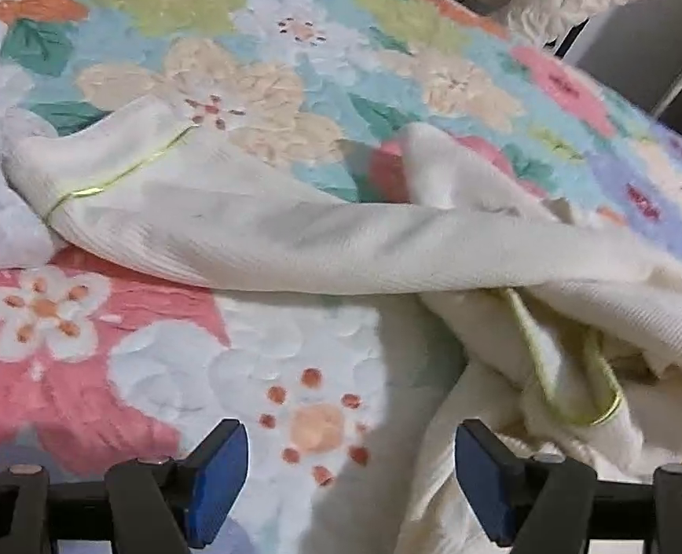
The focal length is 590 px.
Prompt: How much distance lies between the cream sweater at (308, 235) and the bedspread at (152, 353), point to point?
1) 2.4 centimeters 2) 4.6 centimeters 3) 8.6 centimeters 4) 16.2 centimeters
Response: 3)

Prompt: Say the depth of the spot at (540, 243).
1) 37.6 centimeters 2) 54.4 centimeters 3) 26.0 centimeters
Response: 3)

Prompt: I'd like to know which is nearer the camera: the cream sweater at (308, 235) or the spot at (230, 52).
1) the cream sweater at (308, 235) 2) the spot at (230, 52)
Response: 1)

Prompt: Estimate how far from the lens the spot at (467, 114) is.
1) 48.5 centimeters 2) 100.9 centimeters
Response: 1)

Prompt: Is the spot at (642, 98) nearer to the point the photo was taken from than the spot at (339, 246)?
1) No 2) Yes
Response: 1)

